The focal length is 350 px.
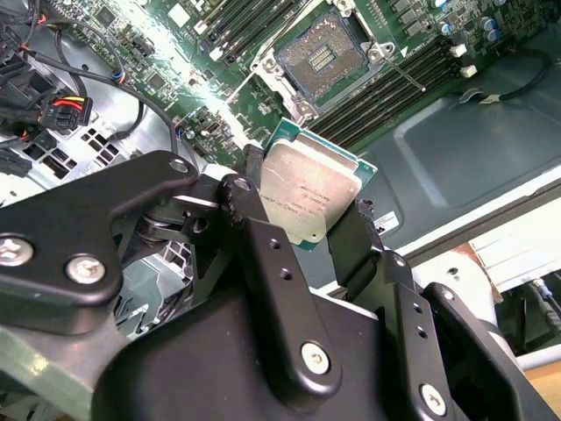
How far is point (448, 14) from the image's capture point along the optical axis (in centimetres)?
26.3

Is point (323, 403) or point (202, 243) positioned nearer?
point (323, 403)

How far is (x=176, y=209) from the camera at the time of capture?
0.105 m

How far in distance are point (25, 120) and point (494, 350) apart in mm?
284

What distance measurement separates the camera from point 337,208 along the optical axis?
150 millimetres

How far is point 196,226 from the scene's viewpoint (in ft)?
0.366

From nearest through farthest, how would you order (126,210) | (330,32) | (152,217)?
(126,210) → (152,217) → (330,32)

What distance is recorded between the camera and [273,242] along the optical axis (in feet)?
0.289

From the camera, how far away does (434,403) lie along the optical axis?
67mm

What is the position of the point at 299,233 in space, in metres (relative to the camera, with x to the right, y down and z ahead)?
(0.009, 0.011, 0.159)

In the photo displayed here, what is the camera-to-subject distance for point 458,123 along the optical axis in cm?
27.0

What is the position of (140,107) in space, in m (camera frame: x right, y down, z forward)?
(-0.126, -0.092, 0.313)

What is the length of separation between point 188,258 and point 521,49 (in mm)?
336

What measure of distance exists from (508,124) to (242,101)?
0.206 meters

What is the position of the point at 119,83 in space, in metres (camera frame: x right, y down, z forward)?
(-0.131, -0.102, 0.282)

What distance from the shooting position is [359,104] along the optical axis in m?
0.304

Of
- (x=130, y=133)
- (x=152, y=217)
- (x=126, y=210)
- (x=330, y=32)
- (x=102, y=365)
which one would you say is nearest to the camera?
(x=102, y=365)

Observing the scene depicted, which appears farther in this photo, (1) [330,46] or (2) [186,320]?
(1) [330,46]

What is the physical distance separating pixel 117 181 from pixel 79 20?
10.06 inches

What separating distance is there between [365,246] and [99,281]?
0.095 metres

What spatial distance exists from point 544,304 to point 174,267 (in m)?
0.417

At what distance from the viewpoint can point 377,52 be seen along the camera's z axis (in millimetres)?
273

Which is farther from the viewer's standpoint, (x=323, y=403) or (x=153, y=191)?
(x=153, y=191)
